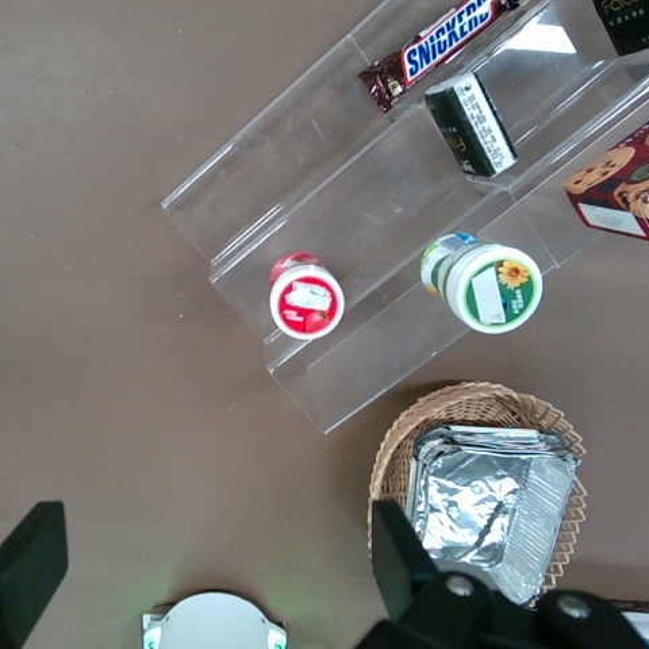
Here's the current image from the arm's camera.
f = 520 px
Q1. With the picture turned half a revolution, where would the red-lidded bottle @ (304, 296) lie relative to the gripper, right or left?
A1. Left

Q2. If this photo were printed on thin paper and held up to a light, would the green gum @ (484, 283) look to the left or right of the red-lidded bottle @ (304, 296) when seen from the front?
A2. Right

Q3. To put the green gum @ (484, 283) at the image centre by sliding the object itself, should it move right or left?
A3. Left

